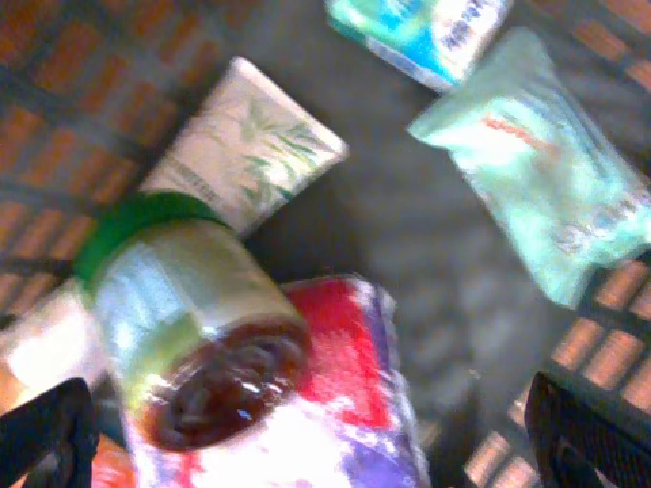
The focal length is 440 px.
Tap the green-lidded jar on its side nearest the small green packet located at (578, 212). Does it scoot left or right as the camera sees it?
Left
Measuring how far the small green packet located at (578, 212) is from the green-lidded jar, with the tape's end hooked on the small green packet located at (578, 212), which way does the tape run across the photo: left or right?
Left
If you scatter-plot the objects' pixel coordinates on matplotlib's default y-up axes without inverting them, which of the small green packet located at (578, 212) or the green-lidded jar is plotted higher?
The green-lidded jar
